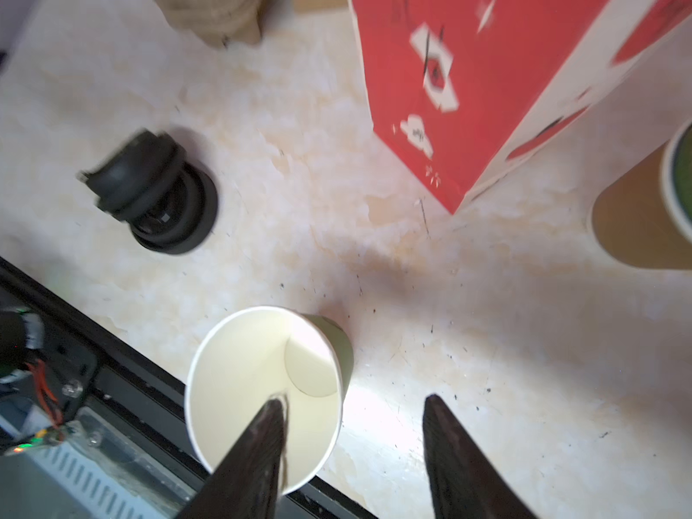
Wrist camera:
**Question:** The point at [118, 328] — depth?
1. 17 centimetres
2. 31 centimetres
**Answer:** 2

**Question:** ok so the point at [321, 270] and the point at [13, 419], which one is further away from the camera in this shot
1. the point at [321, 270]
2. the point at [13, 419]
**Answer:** 2

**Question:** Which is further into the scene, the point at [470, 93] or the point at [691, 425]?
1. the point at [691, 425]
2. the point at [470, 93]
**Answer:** 1

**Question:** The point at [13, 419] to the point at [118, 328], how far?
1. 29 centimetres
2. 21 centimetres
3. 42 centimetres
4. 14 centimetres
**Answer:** 4

